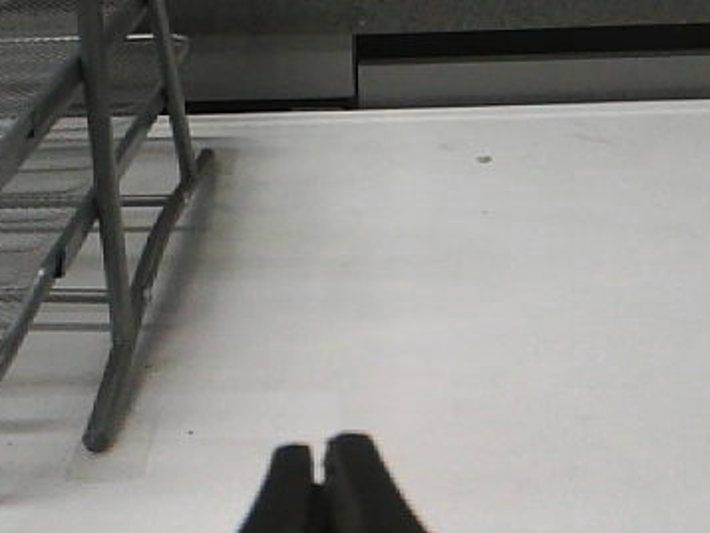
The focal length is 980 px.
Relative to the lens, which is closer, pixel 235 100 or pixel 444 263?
pixel 444 263

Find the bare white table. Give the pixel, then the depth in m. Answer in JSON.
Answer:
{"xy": [577, 353], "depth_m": 0.437}

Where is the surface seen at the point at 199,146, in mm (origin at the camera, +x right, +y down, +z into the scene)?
(-103, -80, 647)

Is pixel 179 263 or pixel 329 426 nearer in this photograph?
pixel 329 426

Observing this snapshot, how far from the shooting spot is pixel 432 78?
68.0 cm

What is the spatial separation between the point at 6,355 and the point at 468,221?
277 mm

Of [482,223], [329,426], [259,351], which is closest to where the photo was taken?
[329,426]

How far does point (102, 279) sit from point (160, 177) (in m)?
0.139

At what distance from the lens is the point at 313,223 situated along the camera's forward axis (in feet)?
1.806

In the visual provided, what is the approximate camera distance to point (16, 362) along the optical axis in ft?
1.445

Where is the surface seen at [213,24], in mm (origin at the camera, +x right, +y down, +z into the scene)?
(-97, -166, 665)

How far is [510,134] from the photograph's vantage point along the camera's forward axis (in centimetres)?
64.6

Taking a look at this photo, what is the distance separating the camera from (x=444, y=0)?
2.126 feet

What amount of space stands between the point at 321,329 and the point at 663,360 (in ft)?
0.497

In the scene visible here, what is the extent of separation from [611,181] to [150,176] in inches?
10.88

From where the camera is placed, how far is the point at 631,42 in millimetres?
668

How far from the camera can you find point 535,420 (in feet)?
1.304

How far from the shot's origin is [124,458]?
0.385m
